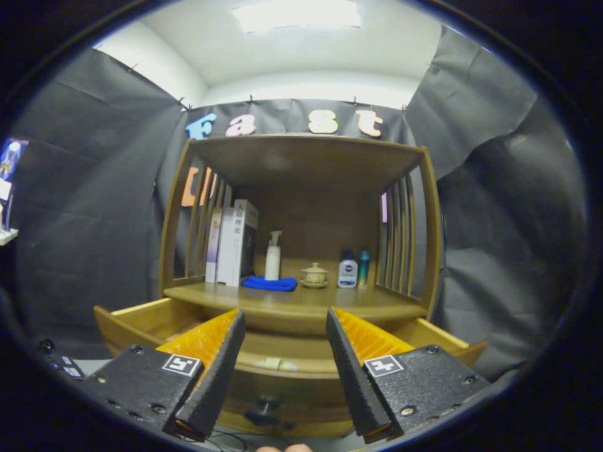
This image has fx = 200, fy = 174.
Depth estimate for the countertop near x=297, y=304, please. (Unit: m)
~0.386 m.

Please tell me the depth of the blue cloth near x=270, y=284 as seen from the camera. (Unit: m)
~0.507 m.

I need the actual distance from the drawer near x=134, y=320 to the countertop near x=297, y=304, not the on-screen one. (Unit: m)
~0.319 m.

